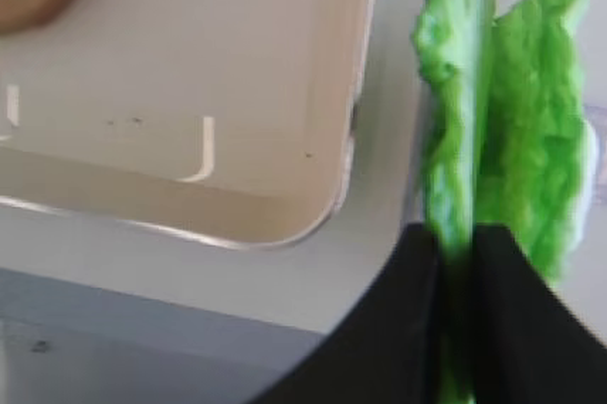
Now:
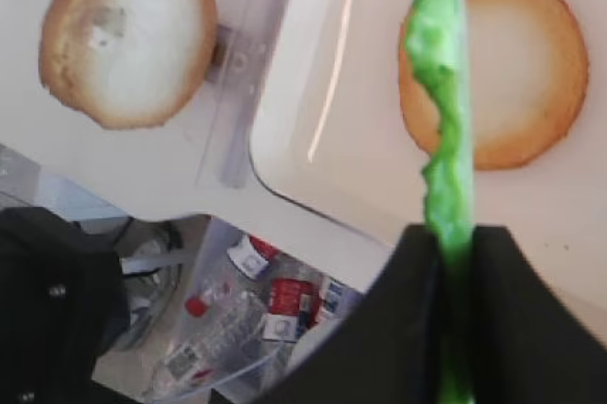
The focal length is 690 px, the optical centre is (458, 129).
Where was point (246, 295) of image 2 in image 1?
out of view
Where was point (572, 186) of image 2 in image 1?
[122, 37]
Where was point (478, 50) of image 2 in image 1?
out of view
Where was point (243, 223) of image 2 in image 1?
out of view
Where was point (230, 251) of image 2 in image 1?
out of view
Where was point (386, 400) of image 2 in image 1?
on the gripper
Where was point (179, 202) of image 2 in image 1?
out of view
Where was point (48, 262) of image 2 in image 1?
out of view
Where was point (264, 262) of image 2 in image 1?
out of view
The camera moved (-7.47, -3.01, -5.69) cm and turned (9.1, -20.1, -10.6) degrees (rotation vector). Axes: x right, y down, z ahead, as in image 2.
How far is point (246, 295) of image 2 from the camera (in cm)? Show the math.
Same point in image 1: out of view, so can't triangulate
Estimated depth ~ 132.3 cm
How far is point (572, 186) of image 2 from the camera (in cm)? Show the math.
Same point in image 1: (122, 37)
Lens distortion: small
Corrected for the turn = (122, 37) rotated by (-9.1, 20.1, 10.6) degrees = (399, 118)
Shift in x = 399 - 572 = -173 px
Pixels from centre = 399 - 458 = -59 px
Depth = (focal length * move right - pixels from centre * move ahead) / shift = (690 * (-7.47) - (-59) * (-5.69)) / (-173) = (-5154.3 - 335.71) / (-173) = -5490.01 / (-173) = 31.7 cm
